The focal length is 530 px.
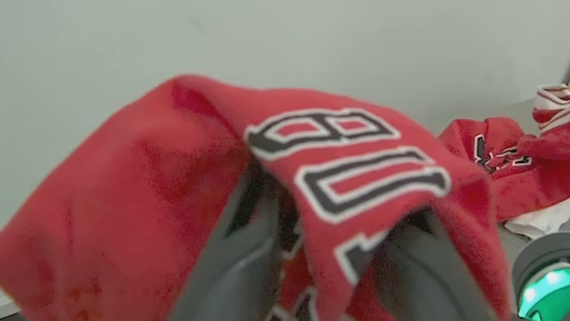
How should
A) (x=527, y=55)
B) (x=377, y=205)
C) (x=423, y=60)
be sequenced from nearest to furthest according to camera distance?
(x=377, y=205), (x=423, y=60), (x=527, y=55)

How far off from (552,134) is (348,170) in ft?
1.669

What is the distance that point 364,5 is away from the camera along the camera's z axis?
2.895 feet

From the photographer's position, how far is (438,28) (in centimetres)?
106.1

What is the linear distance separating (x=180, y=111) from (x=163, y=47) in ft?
1.995

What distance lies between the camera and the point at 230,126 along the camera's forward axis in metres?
0.099

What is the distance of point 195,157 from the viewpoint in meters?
0.100

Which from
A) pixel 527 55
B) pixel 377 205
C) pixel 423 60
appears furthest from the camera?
pixel 527 55

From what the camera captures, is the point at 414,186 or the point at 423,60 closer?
the point at 414,186

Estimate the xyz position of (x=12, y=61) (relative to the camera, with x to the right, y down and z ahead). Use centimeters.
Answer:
(-29.5, -10.8, 57.1)

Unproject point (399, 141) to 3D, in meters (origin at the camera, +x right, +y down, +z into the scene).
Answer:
(0.020, -0.003, 0.088)

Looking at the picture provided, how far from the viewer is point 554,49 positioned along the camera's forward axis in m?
1.516

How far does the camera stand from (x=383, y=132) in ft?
0.292

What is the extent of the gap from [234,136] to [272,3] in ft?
2.279

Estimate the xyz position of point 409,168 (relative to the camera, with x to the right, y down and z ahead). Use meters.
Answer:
(0.020, 0.001, 0.082)

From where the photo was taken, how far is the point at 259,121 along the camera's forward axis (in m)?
0.089

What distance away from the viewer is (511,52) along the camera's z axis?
132.8 cm

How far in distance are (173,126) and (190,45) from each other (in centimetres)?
63.0

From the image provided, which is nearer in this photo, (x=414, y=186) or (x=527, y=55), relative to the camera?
(x=414, y=186)

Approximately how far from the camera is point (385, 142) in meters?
0.086

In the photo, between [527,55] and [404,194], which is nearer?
[404,194]

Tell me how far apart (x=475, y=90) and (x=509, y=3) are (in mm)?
227
